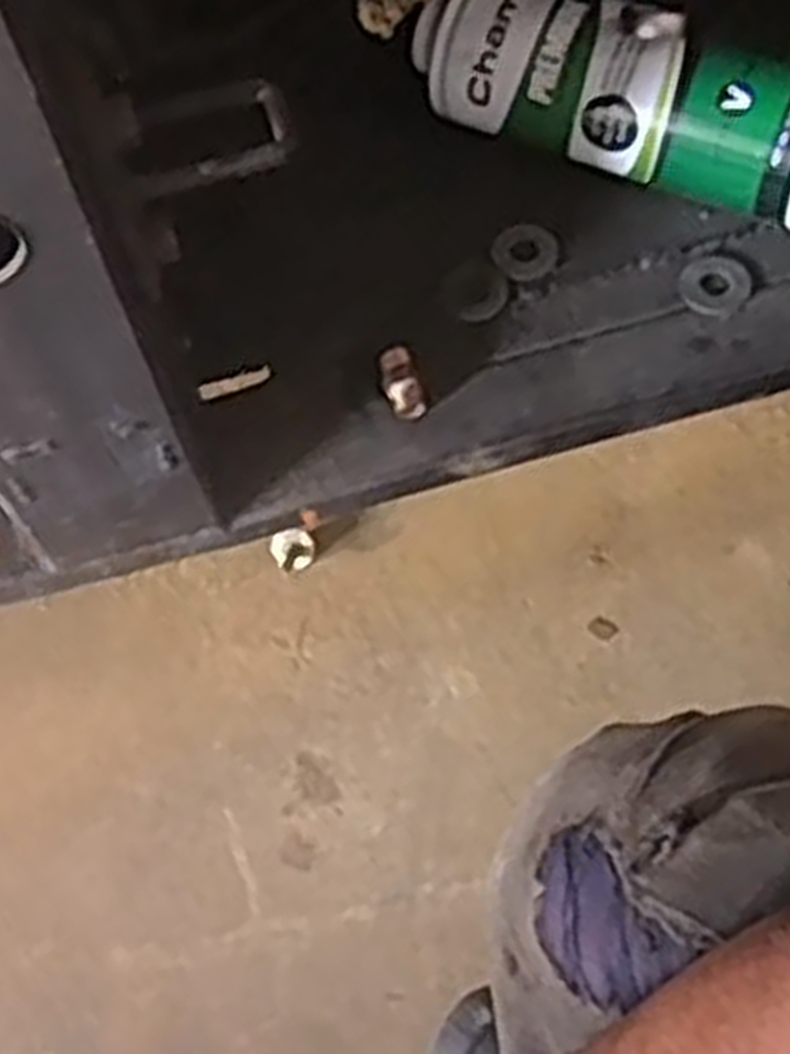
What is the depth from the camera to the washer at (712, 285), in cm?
56.6
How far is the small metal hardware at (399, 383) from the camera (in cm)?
55.6
